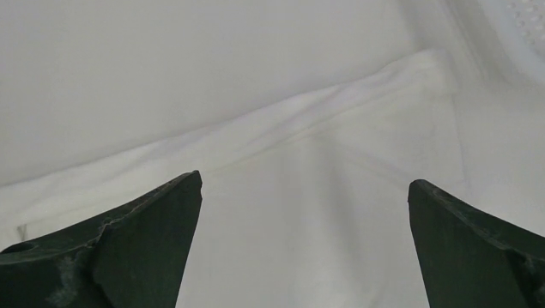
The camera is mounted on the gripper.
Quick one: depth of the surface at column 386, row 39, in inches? 13.3 in.
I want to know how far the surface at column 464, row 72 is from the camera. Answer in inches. 12.3 in.
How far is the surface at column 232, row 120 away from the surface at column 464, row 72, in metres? 0.219 m.
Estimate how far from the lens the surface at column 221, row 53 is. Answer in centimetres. 37.8 cm.
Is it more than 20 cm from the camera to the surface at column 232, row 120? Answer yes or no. Yes.
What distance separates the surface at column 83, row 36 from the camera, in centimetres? 42.5 cm.
